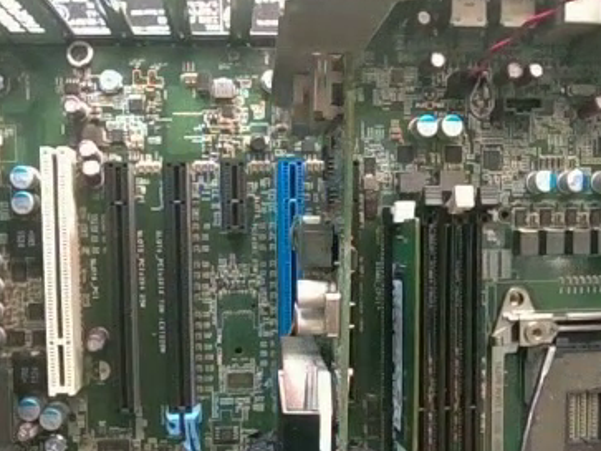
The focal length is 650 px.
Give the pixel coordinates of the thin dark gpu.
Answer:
(308,418)

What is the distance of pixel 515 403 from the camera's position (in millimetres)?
252

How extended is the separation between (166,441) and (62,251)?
3.16 inches

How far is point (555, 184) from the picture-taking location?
24.9cm

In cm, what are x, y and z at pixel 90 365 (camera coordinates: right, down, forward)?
(-7.7, 5.1, 23.4)

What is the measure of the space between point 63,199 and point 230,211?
2.28 inches

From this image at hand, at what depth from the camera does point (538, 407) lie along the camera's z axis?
0.828 ft

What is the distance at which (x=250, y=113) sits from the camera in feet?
0.793

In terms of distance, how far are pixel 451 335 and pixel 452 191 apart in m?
0.055

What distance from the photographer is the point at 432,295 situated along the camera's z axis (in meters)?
0.247

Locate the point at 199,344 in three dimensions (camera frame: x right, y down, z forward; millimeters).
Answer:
(-38, 44, 239)

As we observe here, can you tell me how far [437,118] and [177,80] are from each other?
0.318 feet

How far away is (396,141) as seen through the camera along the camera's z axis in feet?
0.812

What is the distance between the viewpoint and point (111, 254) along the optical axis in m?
0.234

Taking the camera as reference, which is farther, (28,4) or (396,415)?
(396,415)

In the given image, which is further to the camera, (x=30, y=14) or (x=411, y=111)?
(x=411, y=111)

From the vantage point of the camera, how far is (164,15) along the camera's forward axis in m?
0.211

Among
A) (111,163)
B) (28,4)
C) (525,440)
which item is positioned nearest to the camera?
(28,4)
